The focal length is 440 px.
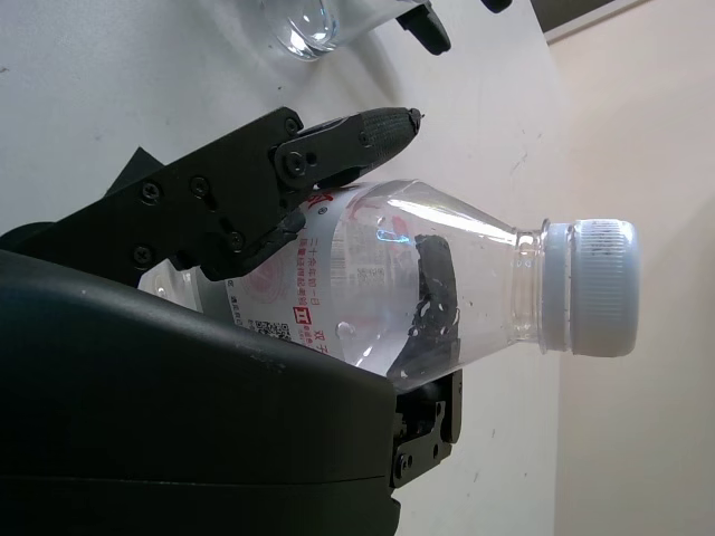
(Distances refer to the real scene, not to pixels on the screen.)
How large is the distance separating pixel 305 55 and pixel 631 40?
0.79 metres

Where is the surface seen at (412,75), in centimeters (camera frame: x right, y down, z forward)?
(4.0, -16.9, 38.1)

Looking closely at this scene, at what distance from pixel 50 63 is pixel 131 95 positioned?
0.03 m

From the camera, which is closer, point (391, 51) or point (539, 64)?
point (391, 51)

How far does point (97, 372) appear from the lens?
5.0 centimetres

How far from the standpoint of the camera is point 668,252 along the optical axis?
71.2 cm

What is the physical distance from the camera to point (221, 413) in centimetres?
5.9

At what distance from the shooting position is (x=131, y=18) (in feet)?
0.64

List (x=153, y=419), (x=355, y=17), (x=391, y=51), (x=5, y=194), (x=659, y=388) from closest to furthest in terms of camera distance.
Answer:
1. (x=153, y=419)
2. (x=5, y=194)
3. (x=355, y=17)
4. (x=391, y=51)
5. (x=659, y=388)

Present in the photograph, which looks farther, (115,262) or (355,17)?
(355,17)

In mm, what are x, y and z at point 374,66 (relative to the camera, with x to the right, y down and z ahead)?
(6, -157, 338)

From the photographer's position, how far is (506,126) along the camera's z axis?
1.834 ft

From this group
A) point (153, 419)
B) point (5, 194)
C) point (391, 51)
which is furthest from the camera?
point (391, 51)

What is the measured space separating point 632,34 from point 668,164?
25.7cm

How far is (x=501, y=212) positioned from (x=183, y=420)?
0.52 metres

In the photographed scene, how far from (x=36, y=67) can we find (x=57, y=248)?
0.15 m

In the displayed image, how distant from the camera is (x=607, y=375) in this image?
2.293 ft

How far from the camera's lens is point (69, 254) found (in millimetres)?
67

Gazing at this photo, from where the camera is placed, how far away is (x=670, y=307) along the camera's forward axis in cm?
69.2

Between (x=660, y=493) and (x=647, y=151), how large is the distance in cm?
54.6

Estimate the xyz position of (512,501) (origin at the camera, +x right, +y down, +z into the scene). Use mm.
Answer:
(168, 269, 503)

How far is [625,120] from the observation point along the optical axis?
0.78m

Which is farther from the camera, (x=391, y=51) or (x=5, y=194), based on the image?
(x=391, y=51)
